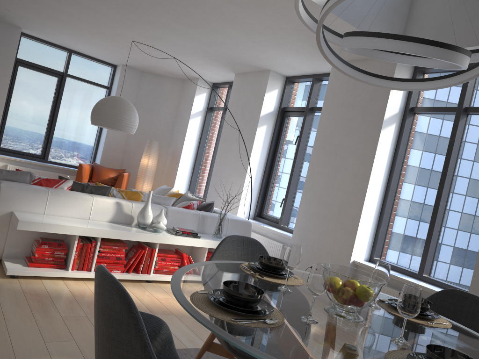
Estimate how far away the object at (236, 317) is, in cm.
154.7
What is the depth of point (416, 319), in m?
2.098
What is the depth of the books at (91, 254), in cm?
389.9
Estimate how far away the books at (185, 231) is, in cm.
444.7
